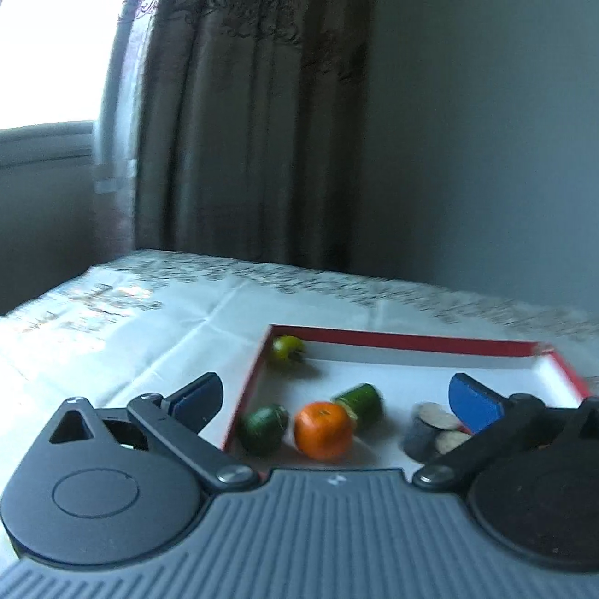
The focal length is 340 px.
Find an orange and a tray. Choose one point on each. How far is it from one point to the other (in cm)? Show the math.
Orange: at (324, 427), depth: about 21.4 cm
Tray: at (411, 369), depth: about 34.2 cm
Offset in the image plane: about 8.5 cm
Depth offset = 34.2 - 21.4 = 12.8 cm
Distance = sqrt(offset in the image plane^2 + depth offset^2) = sqrt(8.5^2 + 12.8^2) = 15.4 cm
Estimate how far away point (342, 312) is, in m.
0.455
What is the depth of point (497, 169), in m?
0.966
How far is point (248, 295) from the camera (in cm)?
46.9
